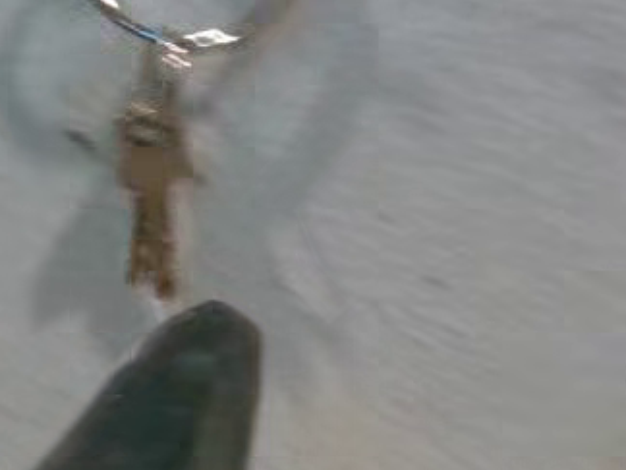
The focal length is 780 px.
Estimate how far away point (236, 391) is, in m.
0.084
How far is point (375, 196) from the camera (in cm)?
14.8
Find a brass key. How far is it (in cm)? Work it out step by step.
Location: (153, 161)
Opposite edges: (155, 45), (155, 293)
Size in the image = 293 - 45 = 248 px
Real size: about 5.1 cm
Distance = focal length * real size / size in the image = 780 * 5.1 / 248 = 16.0 cm
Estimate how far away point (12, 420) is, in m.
0.193
